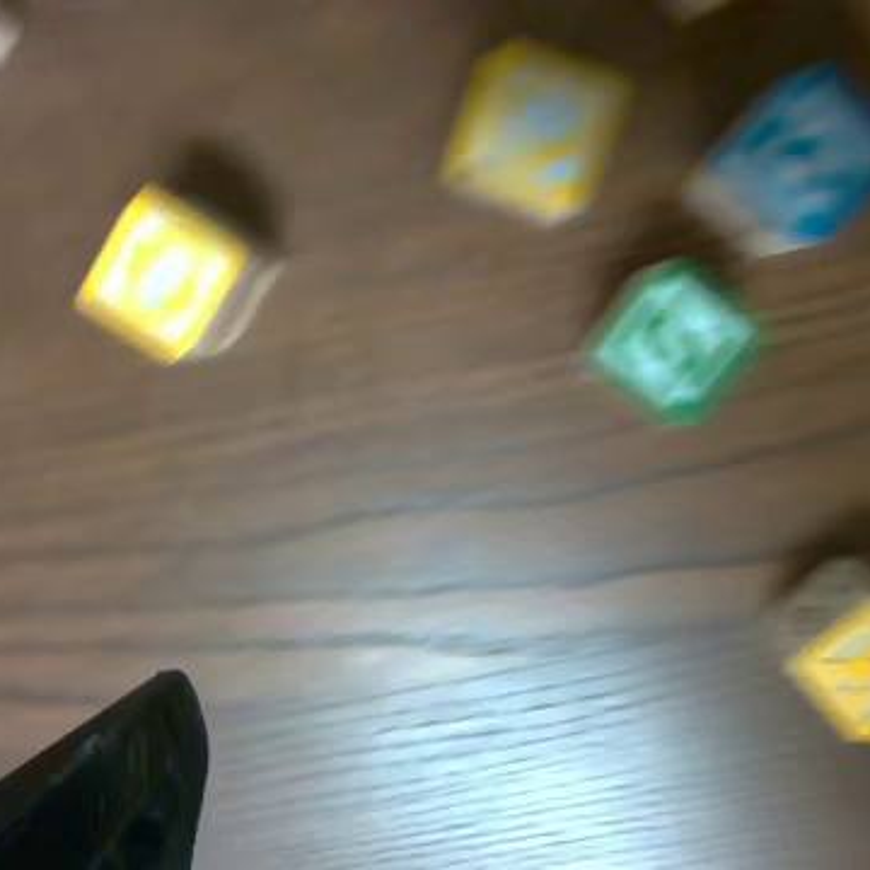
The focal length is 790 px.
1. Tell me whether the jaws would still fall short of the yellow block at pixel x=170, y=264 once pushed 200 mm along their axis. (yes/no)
No
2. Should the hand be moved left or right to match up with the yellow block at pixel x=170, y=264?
Left
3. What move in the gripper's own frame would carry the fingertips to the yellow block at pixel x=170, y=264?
Left: 84 mm, up: 30 mm, forward: 114 mm
